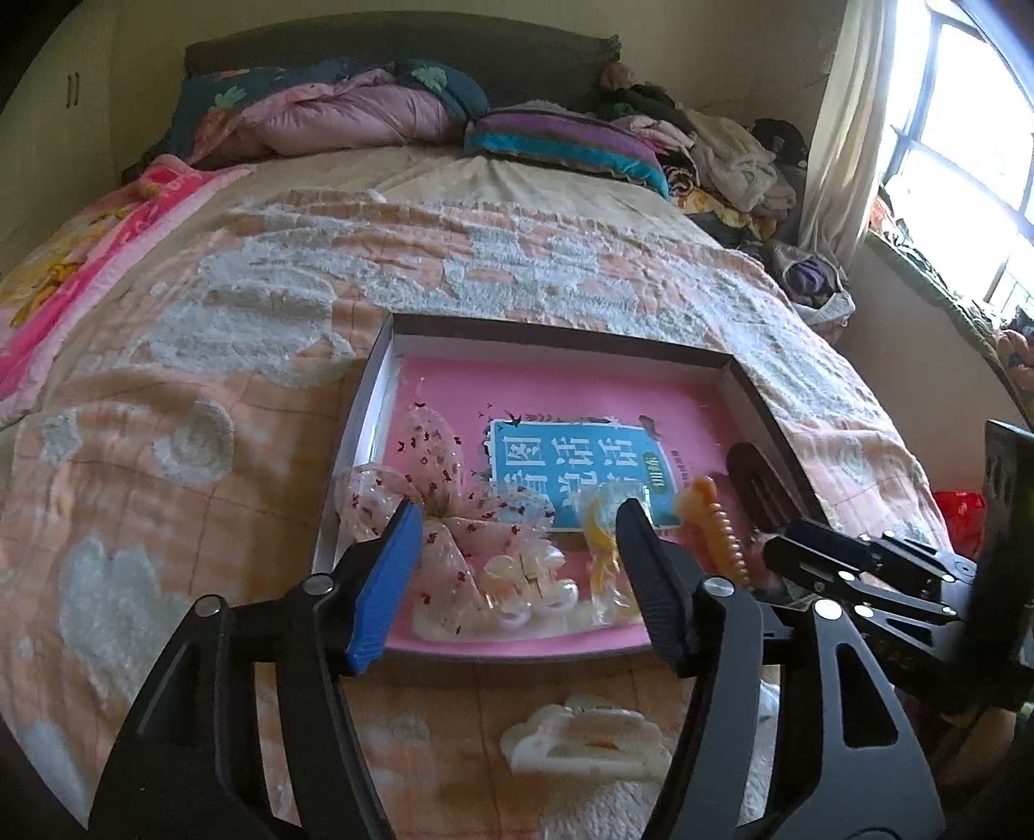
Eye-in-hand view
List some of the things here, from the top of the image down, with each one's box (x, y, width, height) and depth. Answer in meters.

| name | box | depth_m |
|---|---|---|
| clothes pile | [598, 62, 256, 280] | 1.248 |
| purple striped pillow | [465, 105, 203, 93] | 0.892 |
| pink shallow box | [312, 315, 509, 346] | 0.322 |
| white hair claw clip | [481, 539, 98, 90] | 0.166 |

